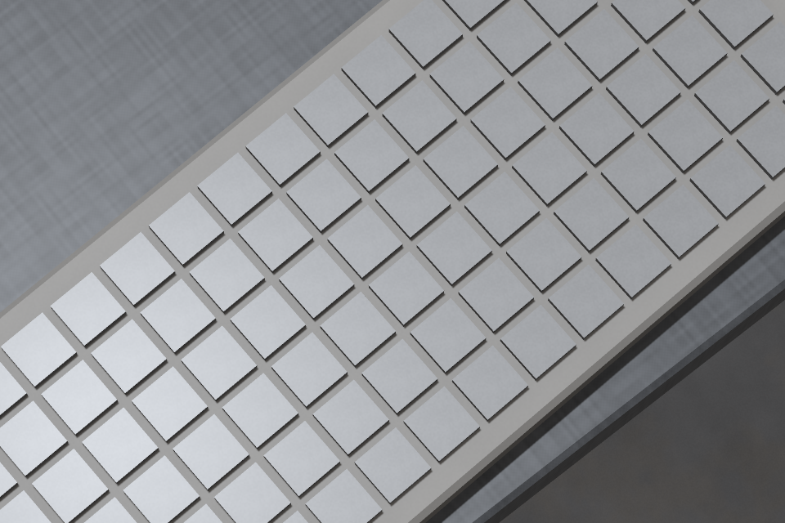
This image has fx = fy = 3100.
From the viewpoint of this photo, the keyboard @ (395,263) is 92.6 cm away.
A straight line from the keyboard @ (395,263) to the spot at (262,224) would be 4.2 cm long.
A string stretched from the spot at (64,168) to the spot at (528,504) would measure 64.0 cm.
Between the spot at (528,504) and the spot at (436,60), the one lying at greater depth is the spot at (528,504).
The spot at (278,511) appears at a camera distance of 90.8 cm.
